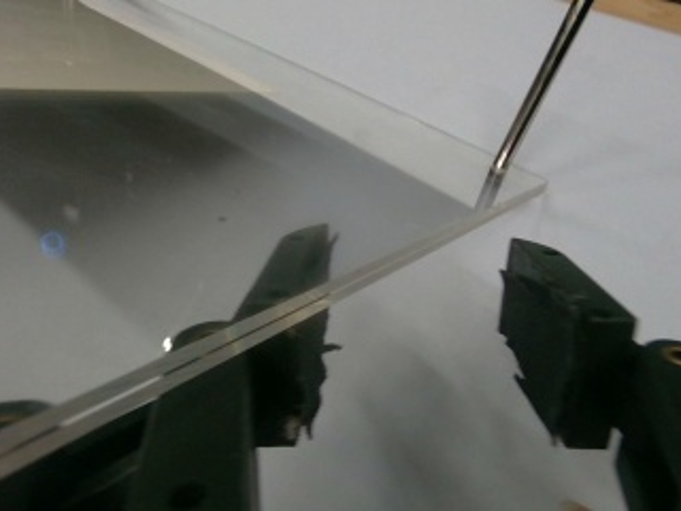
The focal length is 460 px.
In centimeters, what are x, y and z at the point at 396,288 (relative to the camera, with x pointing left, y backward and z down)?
(-1.7, -14.0, 1.0)

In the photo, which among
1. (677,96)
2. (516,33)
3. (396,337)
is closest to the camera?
(396,337)

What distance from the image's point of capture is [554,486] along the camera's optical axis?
0.342ft

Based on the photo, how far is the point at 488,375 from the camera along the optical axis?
122 mm

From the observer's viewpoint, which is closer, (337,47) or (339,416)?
(339,416)

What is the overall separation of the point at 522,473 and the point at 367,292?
63mm

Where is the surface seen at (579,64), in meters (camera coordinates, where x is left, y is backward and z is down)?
(-0.118, -0.220, -0.094)

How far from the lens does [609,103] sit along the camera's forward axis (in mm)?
200

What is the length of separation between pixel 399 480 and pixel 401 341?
0.118 ft

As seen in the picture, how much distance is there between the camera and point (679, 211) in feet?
0.512

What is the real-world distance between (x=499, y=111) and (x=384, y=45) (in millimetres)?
78

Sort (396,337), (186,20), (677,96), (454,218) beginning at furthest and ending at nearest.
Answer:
1. (186,20)
2. (677,96)
3. (454,218)
4. (396,337)

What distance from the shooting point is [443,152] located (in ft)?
0.602

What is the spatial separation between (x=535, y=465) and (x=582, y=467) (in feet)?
0.037

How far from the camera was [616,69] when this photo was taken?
0.711 feet

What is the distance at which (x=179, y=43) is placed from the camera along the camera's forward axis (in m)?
0.256

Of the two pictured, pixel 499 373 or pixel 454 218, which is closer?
pixel 499 373

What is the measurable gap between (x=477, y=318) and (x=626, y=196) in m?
0.081

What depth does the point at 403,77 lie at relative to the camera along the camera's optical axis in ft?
0.720

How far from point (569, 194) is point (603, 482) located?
9.9 cm

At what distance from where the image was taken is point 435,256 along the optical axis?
14.8cm

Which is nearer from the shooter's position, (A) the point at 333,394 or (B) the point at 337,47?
(A) the point at 333,394

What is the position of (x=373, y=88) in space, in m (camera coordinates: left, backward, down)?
(-0.016, -0.214, -0.078)
